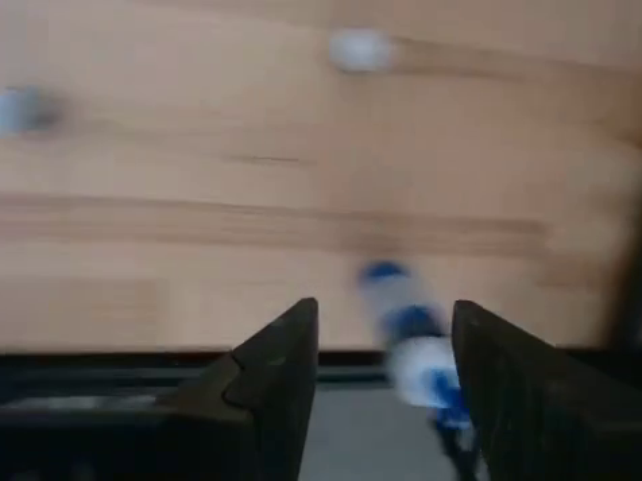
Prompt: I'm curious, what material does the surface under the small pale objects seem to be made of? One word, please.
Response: Wood

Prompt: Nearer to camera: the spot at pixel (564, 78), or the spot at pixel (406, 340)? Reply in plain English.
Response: The spot at pixel (406, 340), by the look of it.

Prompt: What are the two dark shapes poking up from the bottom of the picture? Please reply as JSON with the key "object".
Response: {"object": "gripper fingers"}

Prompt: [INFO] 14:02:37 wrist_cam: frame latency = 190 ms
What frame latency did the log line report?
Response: 190 ms

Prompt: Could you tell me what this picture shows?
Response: A blurry view past two black gripper fingers shows a blue and white object near the edge of a light wooden surface, with two small pale objects farther back.

